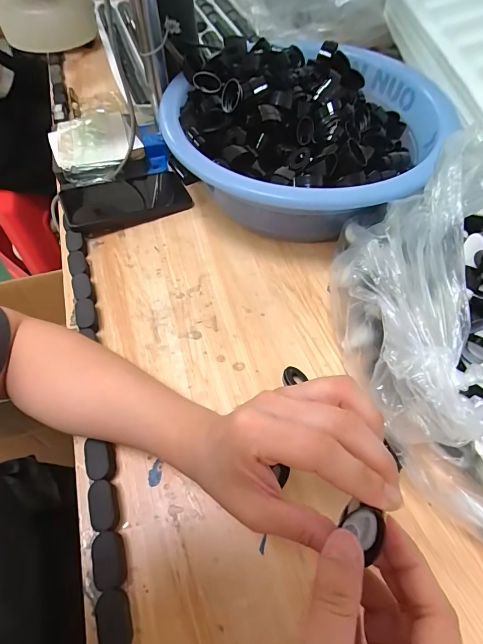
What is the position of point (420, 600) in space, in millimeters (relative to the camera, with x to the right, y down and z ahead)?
(78, 120, 151)

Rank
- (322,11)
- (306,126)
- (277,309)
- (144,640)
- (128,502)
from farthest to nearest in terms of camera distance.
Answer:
(322,11)
(306,126)
(277,309)
(128,502)
(144,640)

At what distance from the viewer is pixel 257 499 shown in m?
0.186

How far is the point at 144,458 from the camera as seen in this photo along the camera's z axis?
30.9 cm

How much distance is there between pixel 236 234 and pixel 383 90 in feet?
1.075

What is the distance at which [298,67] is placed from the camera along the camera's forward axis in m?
0.521

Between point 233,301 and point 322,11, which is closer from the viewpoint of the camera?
point 233,301

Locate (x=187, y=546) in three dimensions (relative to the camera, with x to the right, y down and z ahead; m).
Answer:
(-0.042, 0.175, 0.274)

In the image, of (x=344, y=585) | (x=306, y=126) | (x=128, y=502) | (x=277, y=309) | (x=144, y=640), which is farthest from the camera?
(x=306, y=126)

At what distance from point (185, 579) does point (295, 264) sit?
0.338 m

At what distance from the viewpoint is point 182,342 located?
0.374 m

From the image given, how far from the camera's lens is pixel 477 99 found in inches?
16.50

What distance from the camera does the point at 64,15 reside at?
34.5 cm

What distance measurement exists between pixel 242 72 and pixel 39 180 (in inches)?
21.65

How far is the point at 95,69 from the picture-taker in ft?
2.579

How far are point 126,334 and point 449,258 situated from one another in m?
0.313

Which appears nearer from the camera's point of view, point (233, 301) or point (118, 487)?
point (118, 487)

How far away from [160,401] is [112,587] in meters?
0.134

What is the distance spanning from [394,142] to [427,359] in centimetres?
29.5

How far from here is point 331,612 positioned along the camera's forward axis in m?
0.137

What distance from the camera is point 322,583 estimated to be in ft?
0.472

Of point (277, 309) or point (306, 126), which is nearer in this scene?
point (277, 309)

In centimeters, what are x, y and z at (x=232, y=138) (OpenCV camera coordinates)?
(-1.1, -21.3, 40.7)
